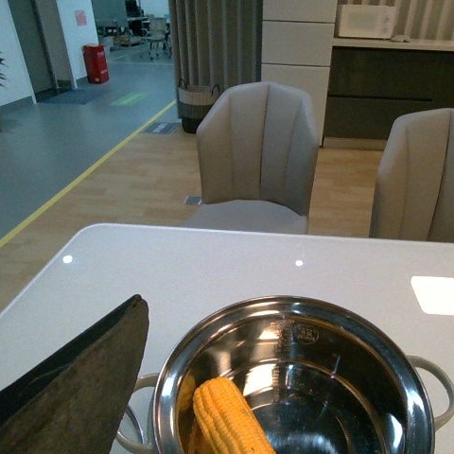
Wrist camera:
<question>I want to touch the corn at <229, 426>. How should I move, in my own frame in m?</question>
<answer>Left: 0.04 m; down: 0.24 m; forward: 0.12 m</answer>
